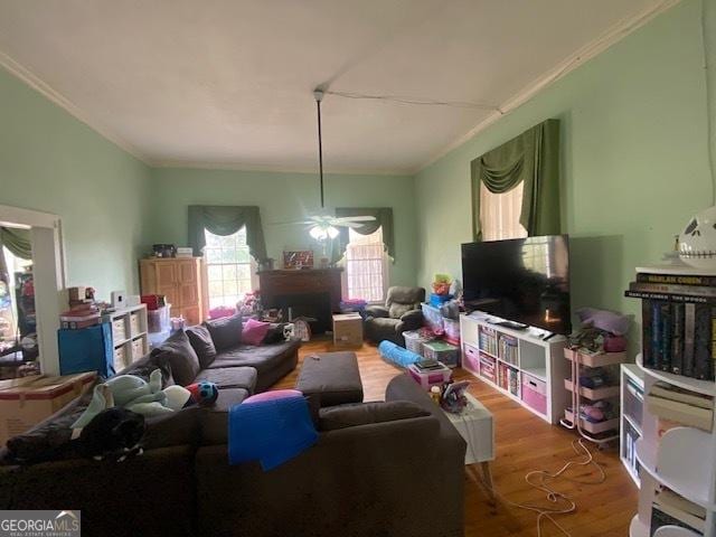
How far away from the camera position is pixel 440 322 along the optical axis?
444 cm

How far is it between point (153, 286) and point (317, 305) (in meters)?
2.57

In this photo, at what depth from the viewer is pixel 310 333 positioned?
5.62 meters

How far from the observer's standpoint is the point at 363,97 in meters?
3.08

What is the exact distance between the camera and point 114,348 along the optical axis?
123 inches

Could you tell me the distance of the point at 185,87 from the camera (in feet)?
9.20

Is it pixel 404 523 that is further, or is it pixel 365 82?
pixel 365 82

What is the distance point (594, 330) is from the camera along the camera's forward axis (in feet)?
7.84

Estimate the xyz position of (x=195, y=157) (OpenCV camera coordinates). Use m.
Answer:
(-2.50, -1.71, 4.86)

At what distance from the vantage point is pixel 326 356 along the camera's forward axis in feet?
10.5

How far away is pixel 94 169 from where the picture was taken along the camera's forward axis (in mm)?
3512

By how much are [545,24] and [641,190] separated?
132 centimetres

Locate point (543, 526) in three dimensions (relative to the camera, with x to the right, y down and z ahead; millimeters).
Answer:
(989, 1378, 1688)

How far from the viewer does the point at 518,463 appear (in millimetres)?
2182

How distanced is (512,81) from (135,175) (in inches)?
193

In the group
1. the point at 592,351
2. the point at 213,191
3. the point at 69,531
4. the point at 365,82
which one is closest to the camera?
the point at 69,531

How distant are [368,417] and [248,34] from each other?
2507mm

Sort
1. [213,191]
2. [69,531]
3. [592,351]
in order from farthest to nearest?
[213,191] > [592,351] > [69,531]

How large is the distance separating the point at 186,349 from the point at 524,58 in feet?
12.4

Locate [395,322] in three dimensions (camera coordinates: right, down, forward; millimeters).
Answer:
(576, 834, 4859)

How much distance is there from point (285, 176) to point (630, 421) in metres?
5.36

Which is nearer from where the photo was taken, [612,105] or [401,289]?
[612,105]

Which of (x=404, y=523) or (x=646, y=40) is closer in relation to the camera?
(x=404, y=523)
